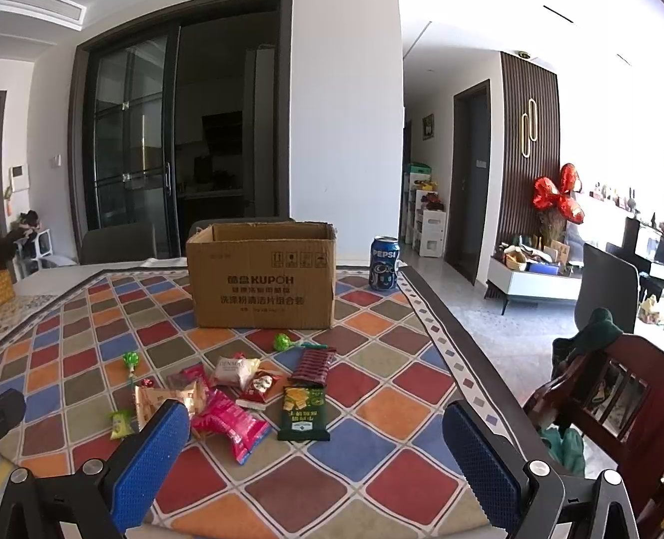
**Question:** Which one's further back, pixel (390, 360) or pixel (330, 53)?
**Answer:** pixel (330, 53)

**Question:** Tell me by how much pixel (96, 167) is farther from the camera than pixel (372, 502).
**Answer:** 1.39 meters

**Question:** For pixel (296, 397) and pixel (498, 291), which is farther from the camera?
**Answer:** pixel (498, 291)

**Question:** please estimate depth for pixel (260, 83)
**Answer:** 1.58 meters

